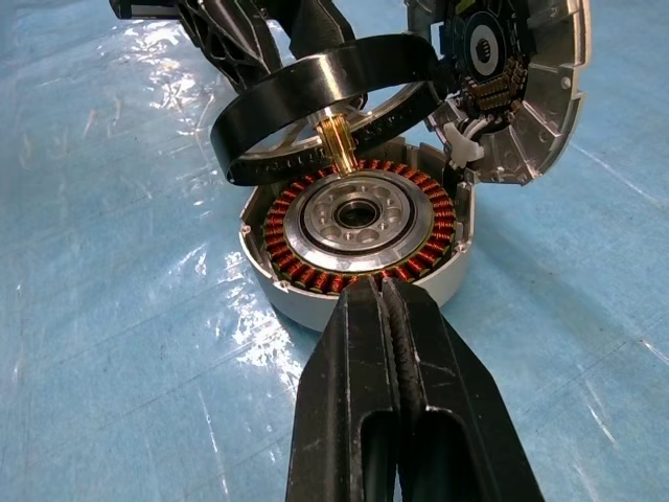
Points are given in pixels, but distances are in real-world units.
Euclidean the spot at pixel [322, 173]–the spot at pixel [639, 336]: 139 millimetres
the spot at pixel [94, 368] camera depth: 170 millimetres
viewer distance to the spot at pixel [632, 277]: 170 millimetres
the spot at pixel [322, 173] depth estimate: 180 millimetres
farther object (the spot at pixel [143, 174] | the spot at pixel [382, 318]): the spot at pixel [143, 174]
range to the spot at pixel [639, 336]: 155 millimetres
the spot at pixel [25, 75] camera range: 347 millimetres
